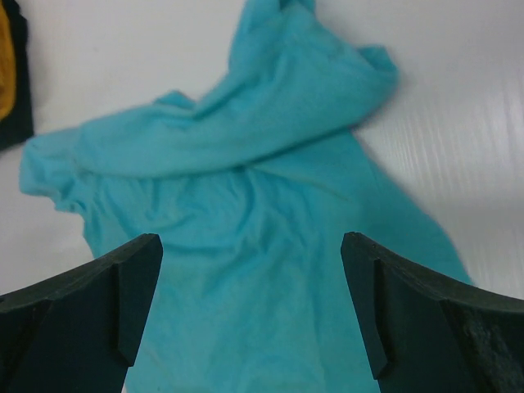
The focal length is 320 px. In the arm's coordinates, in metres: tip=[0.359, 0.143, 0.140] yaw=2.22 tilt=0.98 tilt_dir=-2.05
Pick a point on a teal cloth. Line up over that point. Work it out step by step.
Teal cloth: pixel (246, 205)
Spot straight below the gripper: (338, 219)
Error right in the image: about -0.083 m
Error up in the image: about 0.009 m
Image right, in the arm's axes = (cos(yaw), sin(yaw)) = (cos(2.22), sin(2.22)) = (-0.605, 0.797)
Image up, in the arm's axes = (-sin(yaw), cos(yaw)) = (-0.797, -0.605)
Move = error right * image right + error up * image up = -0.083 * (-0.605, 0.797) + 0.009 * (-0.797, -0.605) = (0.043, -0.072) m
Target = tip + move = (0.359, 0.143) + (0.043, -0.072) = (0.402, 0.071) m
Length of the move = sqrt(0.043^2 + (-0.072)^2) = 0.084 m
Lined up already (within 0.02 m)? 0.084 >= 0.02, so no
